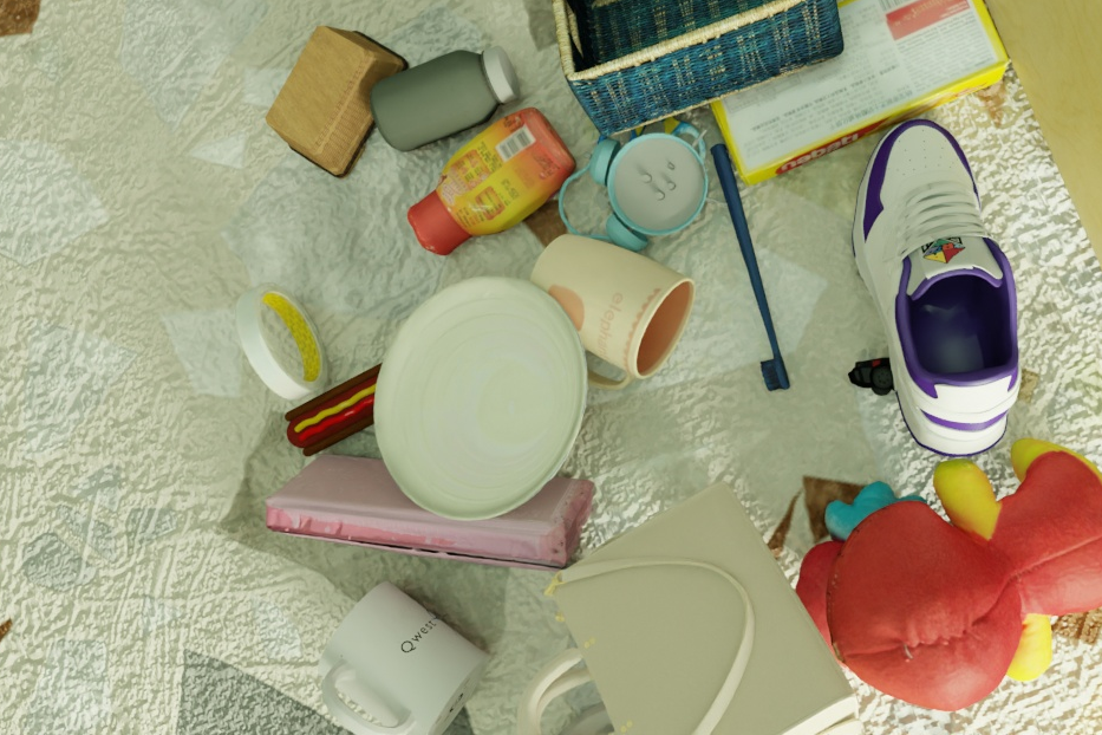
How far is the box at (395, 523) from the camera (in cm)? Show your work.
Opposite edges: (269, 498), (583, 529)
Physical span ≈ 23.8 cm
Apparent span = sqrt((583 - 269)^2 + (529 - 498)^2) = 316 px
Focal length ≈ 1080 px
Depth = focal length * physical span / apparent span = 1080 * 23.8 / 316 = 81.3 cm
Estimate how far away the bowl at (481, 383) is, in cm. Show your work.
Opposite edges: (481, 276), (481, 519)
Physical span ≈ 17.8 cm
Apparent span = 519 - 276 = 243 px
Depth = focal length * physical span / apparent span = 1080 * 17.8 / 243 = 79.1 cm
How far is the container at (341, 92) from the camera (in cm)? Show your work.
Opposite edges: (367, 36), (301, 155)
Physical span ≈ 10.9 cm
Apparent span = sqrt((367 - 301)^2 + (155 - 36)^2) = 136 px
Depth = focal length * physical span / apparent span = 1080 * 10.9 / 136 = 86.6 cm
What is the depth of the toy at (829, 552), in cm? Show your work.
Opposite edges: (917, 495), (830, 646)
Physical span ≈ 12.2 cm
Apparent span = sqrt((917 - 830)^2 + (646 - 495)^2) = 174 px
Depth = focal length * physical span / apparent span = 1080 * 12.2 / 174 = 75.7 cm
